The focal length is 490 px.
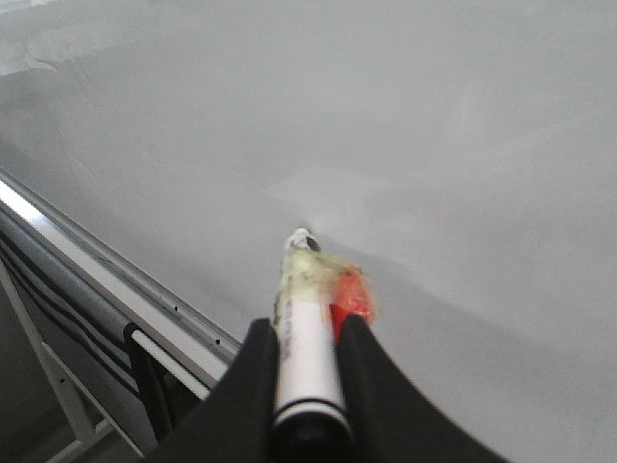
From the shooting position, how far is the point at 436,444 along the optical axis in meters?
0.066

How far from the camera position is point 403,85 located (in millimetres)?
162

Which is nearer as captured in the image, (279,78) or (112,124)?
(279,78)

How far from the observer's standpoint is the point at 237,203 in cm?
25.9

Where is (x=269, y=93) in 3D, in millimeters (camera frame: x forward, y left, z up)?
(204, 16, 58)

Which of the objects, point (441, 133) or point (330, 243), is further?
point (330, 243)

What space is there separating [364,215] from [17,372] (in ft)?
3.573

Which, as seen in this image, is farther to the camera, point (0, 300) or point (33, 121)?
point (0, 300)

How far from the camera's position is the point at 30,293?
0.709 metres

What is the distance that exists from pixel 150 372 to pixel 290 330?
0.468m

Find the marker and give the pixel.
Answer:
(307, 337)

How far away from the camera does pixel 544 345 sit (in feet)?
0.556

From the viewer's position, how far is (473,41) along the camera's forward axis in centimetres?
14.2

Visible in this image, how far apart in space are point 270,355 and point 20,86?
0.411m

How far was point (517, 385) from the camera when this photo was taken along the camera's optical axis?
0.610 ft

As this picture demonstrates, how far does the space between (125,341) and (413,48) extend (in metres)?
0.435

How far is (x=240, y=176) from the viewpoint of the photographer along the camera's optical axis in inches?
9.70

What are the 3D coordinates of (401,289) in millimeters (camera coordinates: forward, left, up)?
(204, -39, -24)
